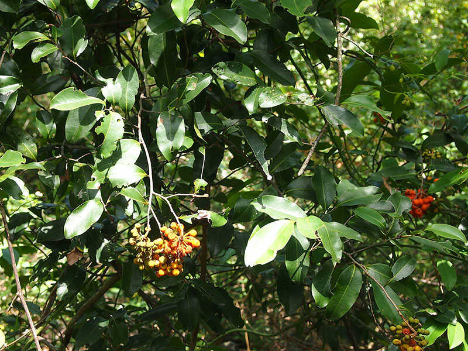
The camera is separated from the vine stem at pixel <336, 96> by 1.114 metres.
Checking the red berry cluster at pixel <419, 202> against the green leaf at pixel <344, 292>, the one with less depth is the green leaf.
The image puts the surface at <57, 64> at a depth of 1.133 metres.
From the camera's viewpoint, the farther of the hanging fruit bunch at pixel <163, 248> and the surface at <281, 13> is the surface at <281, 13>.
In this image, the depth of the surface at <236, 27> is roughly 1.004 metres.
